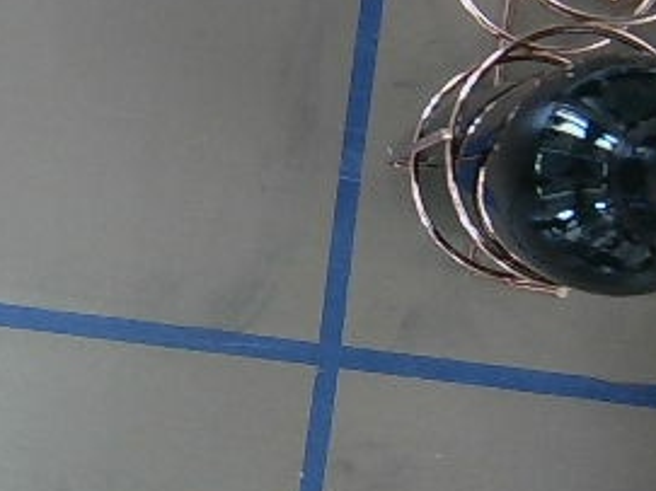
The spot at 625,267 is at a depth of 330 mm.
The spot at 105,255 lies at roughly 477 mm from the camera.
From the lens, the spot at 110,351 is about 478 mm away.
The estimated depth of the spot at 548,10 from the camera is 497 mm.
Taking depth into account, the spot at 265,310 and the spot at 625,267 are 192 mm apart.
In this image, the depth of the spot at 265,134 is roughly 484 mm.
